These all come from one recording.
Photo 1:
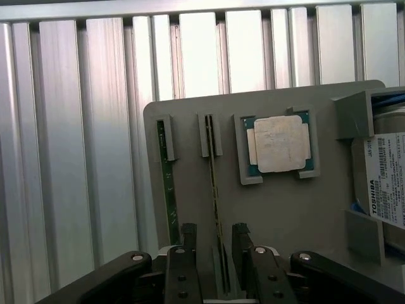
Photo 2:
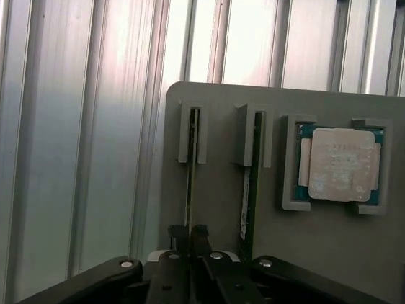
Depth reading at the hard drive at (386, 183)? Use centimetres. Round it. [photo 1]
17 cm.

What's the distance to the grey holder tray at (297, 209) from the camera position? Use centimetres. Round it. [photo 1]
21 cm.

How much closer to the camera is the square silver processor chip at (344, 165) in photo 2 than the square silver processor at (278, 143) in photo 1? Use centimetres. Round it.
3 cm.

